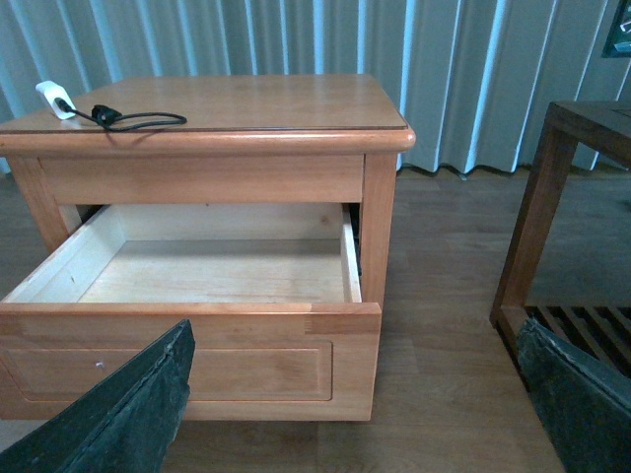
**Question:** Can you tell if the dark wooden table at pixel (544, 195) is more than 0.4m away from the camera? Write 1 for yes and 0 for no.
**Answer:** 1

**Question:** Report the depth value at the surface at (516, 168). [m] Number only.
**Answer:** 1.523

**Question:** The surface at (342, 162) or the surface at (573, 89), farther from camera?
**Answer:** surface at (573, 89)

